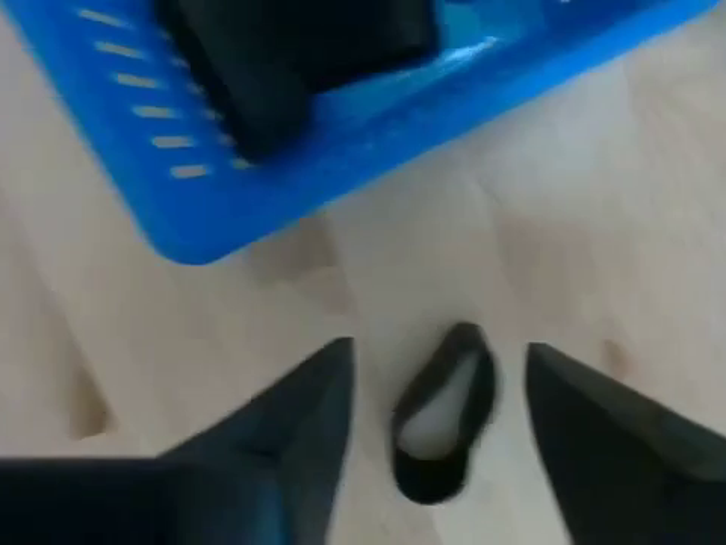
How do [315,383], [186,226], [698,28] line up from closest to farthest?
[315,383] → [186,226] → [698,28]

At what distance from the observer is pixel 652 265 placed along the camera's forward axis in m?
0.140

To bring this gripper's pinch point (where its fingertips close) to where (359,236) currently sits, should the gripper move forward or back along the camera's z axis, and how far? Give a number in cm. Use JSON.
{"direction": "forward", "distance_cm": 4.0}

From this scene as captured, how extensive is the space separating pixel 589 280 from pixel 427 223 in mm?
52

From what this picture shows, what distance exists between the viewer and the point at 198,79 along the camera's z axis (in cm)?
12.6

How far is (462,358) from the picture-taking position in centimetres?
14.1

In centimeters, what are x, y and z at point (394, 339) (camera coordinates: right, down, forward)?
(1.0, 2.1, 15.3)

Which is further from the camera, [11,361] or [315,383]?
[11,361]

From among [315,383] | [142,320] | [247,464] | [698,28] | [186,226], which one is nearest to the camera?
[247,464]

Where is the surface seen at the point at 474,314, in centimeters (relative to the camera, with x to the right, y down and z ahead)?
(3.4, 1.3, 14.9)

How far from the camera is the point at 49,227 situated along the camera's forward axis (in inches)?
6.20

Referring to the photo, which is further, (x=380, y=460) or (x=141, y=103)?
(x=380, y=460)

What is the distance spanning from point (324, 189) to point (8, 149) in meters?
0.120

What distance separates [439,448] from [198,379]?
0.081 meters

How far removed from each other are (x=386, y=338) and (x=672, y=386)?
0.301 ft

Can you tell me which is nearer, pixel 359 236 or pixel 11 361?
pixel 359 236

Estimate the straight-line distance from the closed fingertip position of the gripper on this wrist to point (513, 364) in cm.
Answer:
5.3

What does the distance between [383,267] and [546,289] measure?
5.0cm

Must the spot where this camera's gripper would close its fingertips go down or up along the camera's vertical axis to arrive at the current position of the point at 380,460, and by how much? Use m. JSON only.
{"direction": "down", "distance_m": 0.045}

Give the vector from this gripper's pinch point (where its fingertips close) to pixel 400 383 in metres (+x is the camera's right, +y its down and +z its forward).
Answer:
(-0.006, 0.017, 0.048)

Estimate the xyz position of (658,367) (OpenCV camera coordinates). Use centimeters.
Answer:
(9.3, 3.0, 14.6)

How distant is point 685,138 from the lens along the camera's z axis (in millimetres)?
131

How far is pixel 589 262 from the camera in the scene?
0.465 feet

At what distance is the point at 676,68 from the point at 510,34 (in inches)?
1.86

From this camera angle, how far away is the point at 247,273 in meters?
0.154

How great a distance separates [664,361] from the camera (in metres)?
0.145

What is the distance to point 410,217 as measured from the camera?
14.5 centimetres
